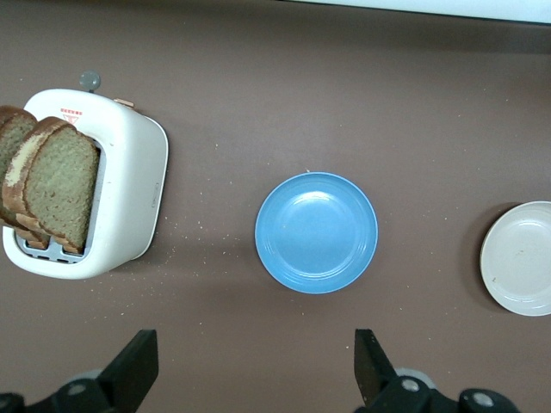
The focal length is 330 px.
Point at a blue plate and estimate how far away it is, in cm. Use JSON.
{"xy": [316, 232], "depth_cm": 55.4}
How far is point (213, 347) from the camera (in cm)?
56.9
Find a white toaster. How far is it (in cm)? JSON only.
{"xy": [131, 141], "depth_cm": 39.6}
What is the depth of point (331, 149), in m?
0.554
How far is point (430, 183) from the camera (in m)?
0.564
